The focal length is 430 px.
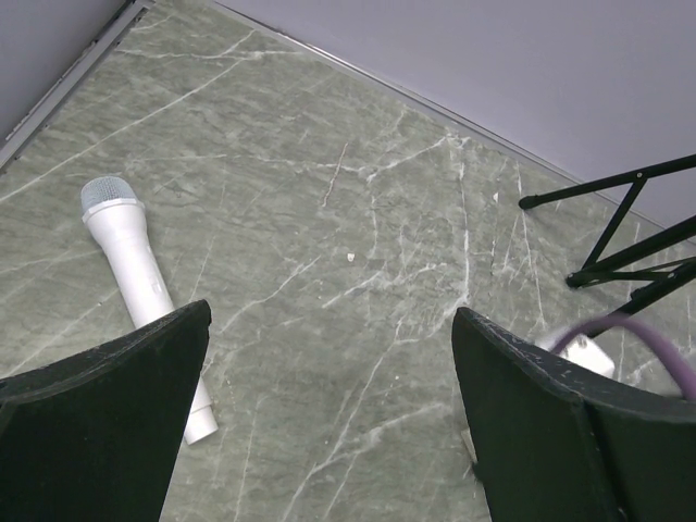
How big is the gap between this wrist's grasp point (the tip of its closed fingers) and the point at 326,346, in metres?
0.272

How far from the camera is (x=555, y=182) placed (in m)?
0.654

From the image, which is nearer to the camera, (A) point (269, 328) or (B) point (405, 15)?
(A) point (269, 328)

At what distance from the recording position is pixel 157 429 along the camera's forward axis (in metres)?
0.109

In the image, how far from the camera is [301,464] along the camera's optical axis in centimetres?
36.2

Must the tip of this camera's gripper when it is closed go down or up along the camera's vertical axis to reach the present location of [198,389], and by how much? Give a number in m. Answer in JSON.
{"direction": "down", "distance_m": 0.082}

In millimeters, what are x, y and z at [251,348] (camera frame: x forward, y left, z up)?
(388, 86, -77)

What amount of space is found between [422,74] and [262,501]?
1.842 feet

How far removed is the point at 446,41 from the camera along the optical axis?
558 millimetres

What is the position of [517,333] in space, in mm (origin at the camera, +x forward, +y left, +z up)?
(504, -203, -83)

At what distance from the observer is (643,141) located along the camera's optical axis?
614mm

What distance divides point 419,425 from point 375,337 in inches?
3.73

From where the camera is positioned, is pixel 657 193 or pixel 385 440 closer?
pixel 385 440

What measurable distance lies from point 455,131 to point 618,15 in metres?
0.225

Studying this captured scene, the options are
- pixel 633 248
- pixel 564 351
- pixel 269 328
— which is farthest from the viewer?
pixel 633 248

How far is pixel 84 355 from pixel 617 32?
63.7cm

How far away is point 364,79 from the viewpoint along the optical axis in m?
0.595

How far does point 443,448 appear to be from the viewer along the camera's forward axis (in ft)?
1.352

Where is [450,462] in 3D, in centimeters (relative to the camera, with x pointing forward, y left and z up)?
(40.9, -10.1, -19.3)

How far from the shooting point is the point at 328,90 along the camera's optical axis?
561 mm

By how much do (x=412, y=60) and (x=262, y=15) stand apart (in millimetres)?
215

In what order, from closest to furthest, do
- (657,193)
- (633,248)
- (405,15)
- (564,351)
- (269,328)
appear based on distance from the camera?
1. (564,351)
2. (269,328)
3. (633,248)
4. (405,15)
5. (657,193)

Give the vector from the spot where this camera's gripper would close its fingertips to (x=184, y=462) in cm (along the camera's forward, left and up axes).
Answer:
(18.3, 12.2, -13.9)

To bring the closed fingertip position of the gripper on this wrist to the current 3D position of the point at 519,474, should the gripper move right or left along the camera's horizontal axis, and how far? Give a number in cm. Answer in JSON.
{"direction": "right", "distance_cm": 4.3}

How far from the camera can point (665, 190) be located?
659mm

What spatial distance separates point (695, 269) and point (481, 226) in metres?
0.228

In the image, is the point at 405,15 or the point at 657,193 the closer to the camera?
the point at 405,15
